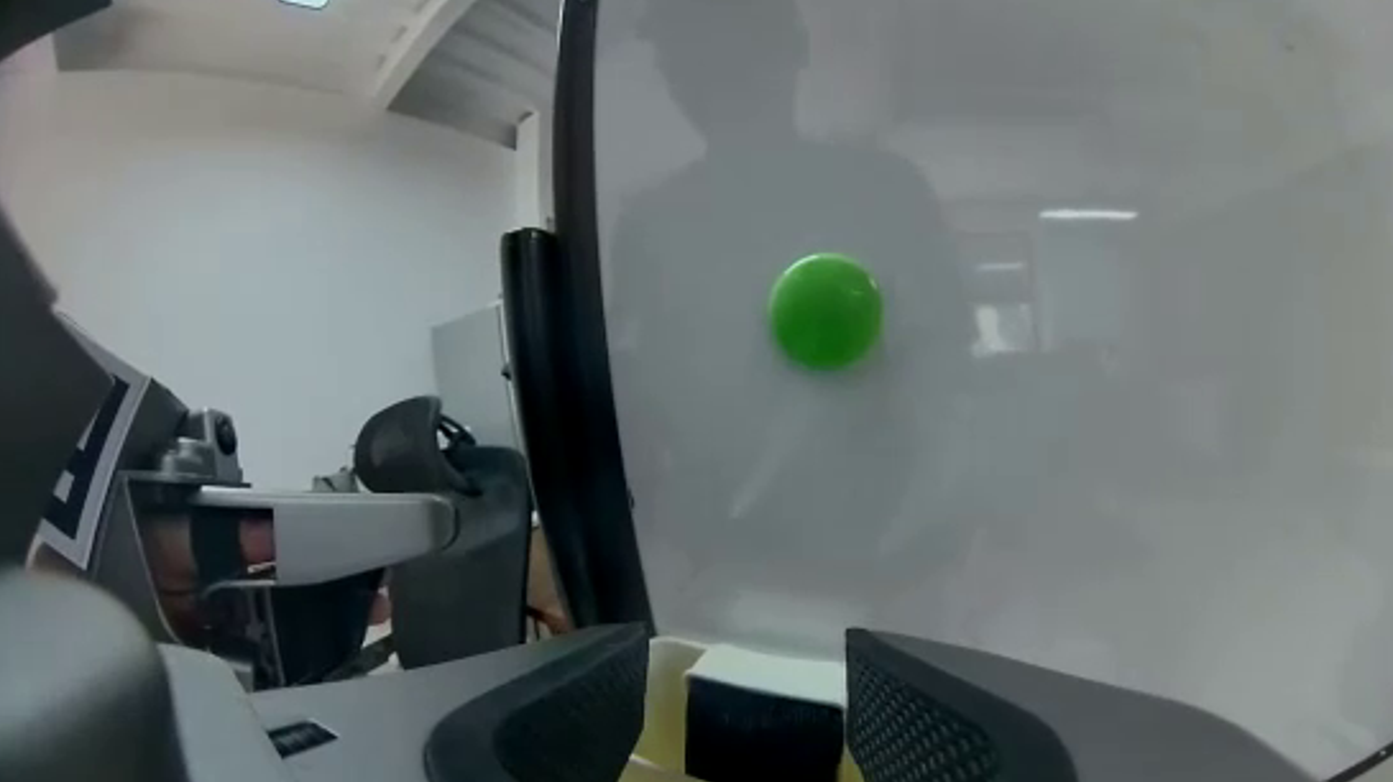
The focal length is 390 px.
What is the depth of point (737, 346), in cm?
11.8
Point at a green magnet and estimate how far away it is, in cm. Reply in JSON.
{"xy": [826, 310], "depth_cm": 10.4}
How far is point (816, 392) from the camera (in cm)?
11.7
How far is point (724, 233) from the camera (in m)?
0.112
